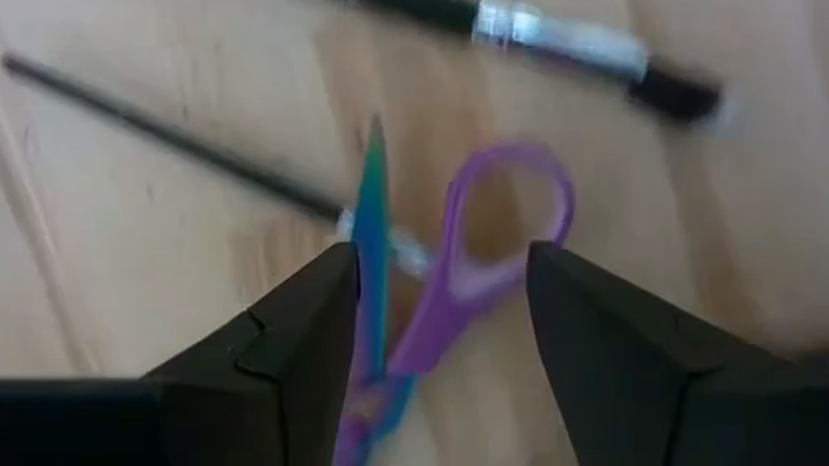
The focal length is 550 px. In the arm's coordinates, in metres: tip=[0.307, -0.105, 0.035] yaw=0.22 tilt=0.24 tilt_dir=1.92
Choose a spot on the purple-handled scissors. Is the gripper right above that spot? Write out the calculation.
Purple-handled scissors: pixel (478, 238)
Going straight down, the gripper lands at: (437, 221)
Offset right in the picture ≈ 0.012 m
Offset up in the picture ≈ -0.007 m
Picture right, in the arm's axes = (cos(yaw), sin(yaw)) = (cos(0.22), sin(0.22)) = (0.976, 0.218)
Picture up, in the arm's axes = (-sin(yaw), cos(yaw)) = (-0.218, 0.976)
Move = offset right * picture right + offset up * picture up = 0.012 * (0.976, 0.218) + (-0.007) * (-0.218, 0.976) = (0.013, -0.004) m
Target = tip + move = (0.307, -0.105) + (0.013, -0.004) = (0.320, -0.109) m
Distance to move = sqrt(0.013^2 + (-0.004)^2) = 0.014 m
Lined up (within 0.02 m)? 0.014 < 0.02, so yes
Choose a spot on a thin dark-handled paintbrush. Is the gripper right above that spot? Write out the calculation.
Thin dark-handled paintbrush: pixel (170, 134)
Going straight down, the gripper lands at: (437, 221)
Offset right in the picture ≈ -0.074 m
Offset up in the picture ≈ 0.023 m
Picture right, in the arm's axes = (cos(yaw), sin(yaw)) = (cos(0.22), sin(0.22)) = (0.976, 0.218)
Picture up, in the arm's axes = (-sin(yaw), cos(yaw)) = (-0.218, 0.976)
Move = offset right * picture right + offset up * picture up = -0.074 * (0.976, 0.218) + 0.023 * (-0.218, 0.976) = (-0.077, 0.006) m
Target = tip + move = (0.307, -0.105) + (-0.077, 0.006) = (0.230, -0.099) m
Distance to move = sqrt((-0.077)^2 + 0.006^2) = 0.077 m
Lined up (within 0.02 m)? 0.077 >= 0.02, so no
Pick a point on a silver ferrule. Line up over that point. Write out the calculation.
Silver ferrule: pixel (560, 38)
Going straight down, the gripper lands at: (437, 221)
Offset right in the picture ≈ 0.031 m
Offset up in the picture ≈ 0.047 m
Picture right, in the arm's axes = (cos(yaw), sin(yaw)) = (cos(0.22), sin(0.22)) = (0.976, 0.218)
Picture up, in the arm's axes = (-sin(yaw), cos(yaw)) = (-0.218, 0.976)
Move = offset right * picture right + offset up * picture up = 0.031 * (0.976, 0.218) + 0.047 * (-0.218, 0.976) = (0.020, 0.053) m
Target = tip + move = (0.307, -0.105) + (0.020, 0.053) = (0.327, -0.052) m
Distance to move = sqrt(0.020^2 + 0.053^2) = 0.057 m
Lined up already (within 0.02 m)? 0.057 >= 0.02, so no
